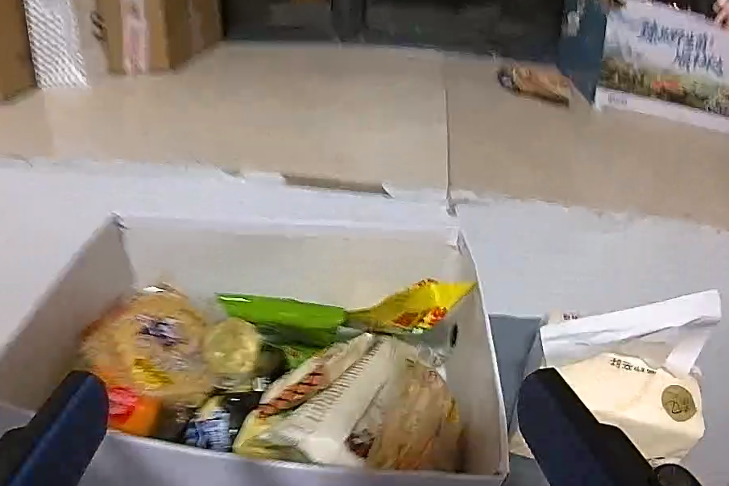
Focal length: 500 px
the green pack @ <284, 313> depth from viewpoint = 30 centimeters.
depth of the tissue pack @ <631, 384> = 27 centimeters.
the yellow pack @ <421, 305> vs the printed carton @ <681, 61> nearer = The yellow pack.
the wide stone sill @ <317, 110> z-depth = 56 centimeters.
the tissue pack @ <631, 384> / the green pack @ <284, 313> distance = 24 centimeters.
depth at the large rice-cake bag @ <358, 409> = 26 centimeters.
